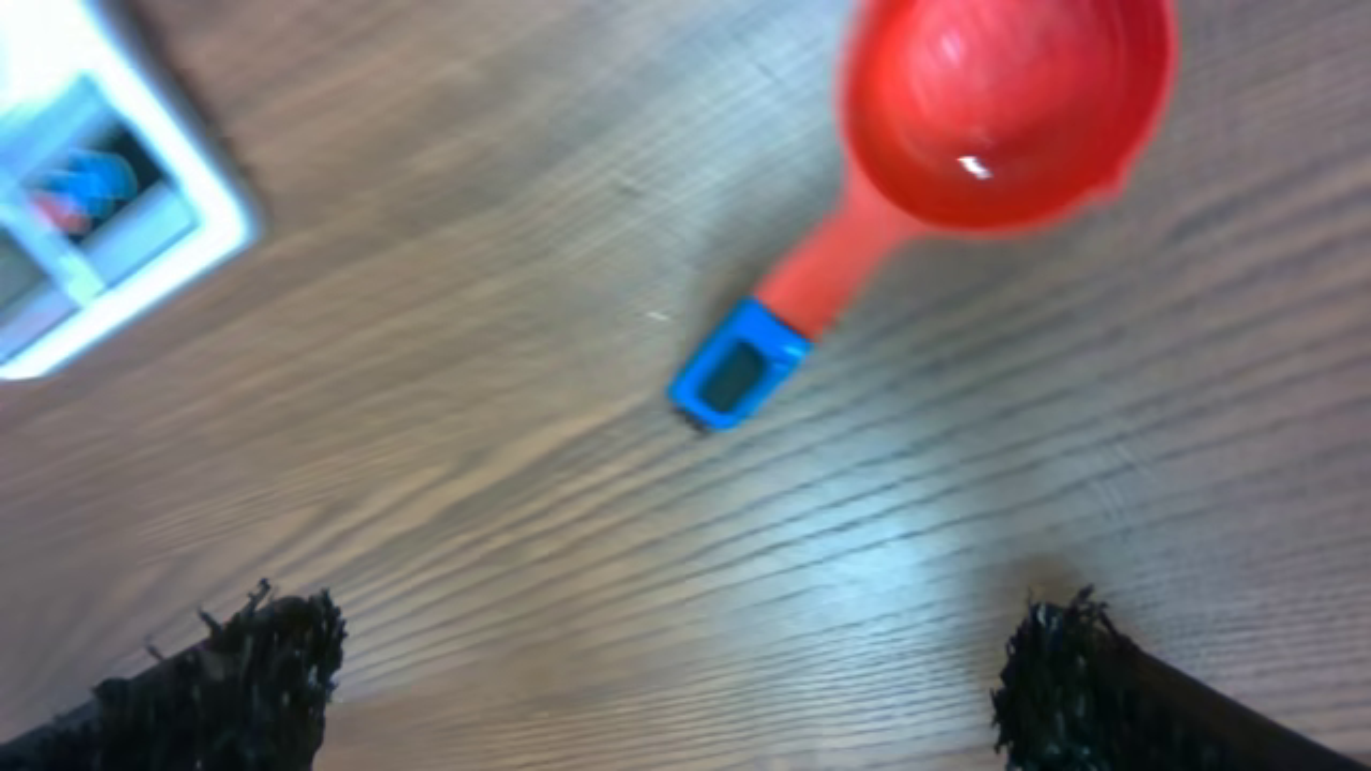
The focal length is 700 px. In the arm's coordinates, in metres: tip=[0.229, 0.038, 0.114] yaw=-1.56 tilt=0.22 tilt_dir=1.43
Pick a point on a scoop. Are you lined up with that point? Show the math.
Scoop: at (1007, 93)
Going straight down, the gripper lands at: (768, 359)
Error right in the picture ≈ 0.054 m
Error up in the picture ≈ 0.069 m
Picture right, in the arm's axes = (cos(yaw), sin(yaw)) = (cos(-1.56), sin(-1.56)) = (0.011, -1.000)
Picture up, in the arm's axes = (-sin(yaw), cos(yaw)) = (1.000, 0.011)
Move = error right × picture right + error up × picture up = 0.054 × (0.011, -1.000) + 0.069 × (1.000, 0.011) = (0.070, -0.053) m
Target = tip + move = (0.229, 0.038) + (0.070, -0.053) = (0.299, -0.015) m
Distance to move = √(0.070² + (-0.053)²) = 0.088 m
Lined up (within 0.02 m)? 0.088 ≥ 0.02, so no
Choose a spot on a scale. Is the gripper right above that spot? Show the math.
Scale: at (125, 210)
Going straight down, the gripper lands at: (768, 359)
Error right in the picture ≈ -0.217 m
Error up in the picture ≈ 0.032 m
Picture right, in the arm's axes = (cos(yaw), sin(yaw)) = (cos(-1.56), sin(-1.56)) = (0.011, -1.000)
Picture up, in the arm's axes = (-sin(yaw), cos(yaw)) = (1.000, 0.011)
Move = error right × picture right + error up × picture up = -0.217 × (0.011, -1.000) + 0.032 × (1.000, 0.011) = (0.030, 0.217) m
Target = tip + move = (0.229, 0.038) + (0.030, 0.217) = (0.259, 0.255) m
Distance to move = √(0.030² + 0.217²) = 0.219 m
Lined up (within 0.02 m)? 0.219 ≥ 0.02, so no
